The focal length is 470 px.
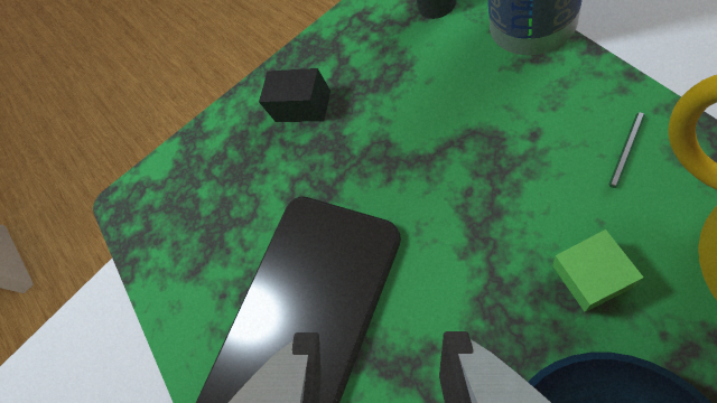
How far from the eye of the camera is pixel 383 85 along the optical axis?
0.318 metres

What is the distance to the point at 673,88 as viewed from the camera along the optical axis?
0.259 m

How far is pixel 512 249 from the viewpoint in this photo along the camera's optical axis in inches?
9.85

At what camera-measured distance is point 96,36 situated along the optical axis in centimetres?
201.7

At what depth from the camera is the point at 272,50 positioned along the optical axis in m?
1.668

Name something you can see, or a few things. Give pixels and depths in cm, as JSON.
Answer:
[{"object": "phone", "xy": [308, 291], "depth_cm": 26.6}, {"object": "block", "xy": [596, 270], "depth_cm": 21.7}]

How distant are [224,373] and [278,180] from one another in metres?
0.122

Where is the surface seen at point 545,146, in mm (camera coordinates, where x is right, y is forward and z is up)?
(106, 267, 32)

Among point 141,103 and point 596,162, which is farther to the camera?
point 141,103

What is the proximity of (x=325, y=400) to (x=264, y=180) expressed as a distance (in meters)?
0.145

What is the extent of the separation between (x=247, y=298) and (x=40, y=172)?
1888mm

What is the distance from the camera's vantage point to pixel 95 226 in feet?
5.207

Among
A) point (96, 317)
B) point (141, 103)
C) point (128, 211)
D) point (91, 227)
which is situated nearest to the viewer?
point (96, 317)

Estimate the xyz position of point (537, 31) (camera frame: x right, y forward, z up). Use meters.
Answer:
(0.104, 0.275, 0.099)

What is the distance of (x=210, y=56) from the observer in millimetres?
1754

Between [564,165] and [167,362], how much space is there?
0.847 feet

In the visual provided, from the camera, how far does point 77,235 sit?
62.80 inches

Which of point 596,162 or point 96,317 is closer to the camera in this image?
point 596,162
